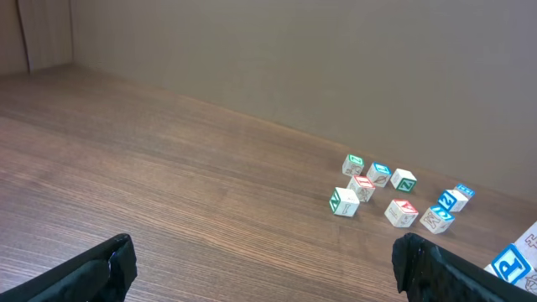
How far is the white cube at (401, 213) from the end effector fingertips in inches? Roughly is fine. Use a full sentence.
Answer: The separation between the fingertips and the white cube at (401, 213) measures 15 inches.
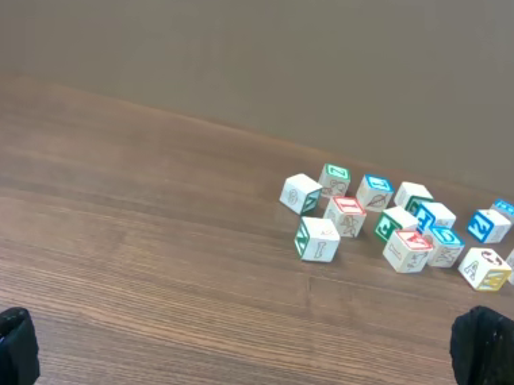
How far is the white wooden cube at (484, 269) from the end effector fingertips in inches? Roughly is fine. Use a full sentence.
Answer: The separation between the fingertips and the white wooden cube at (484, 269) measures 16 inches.
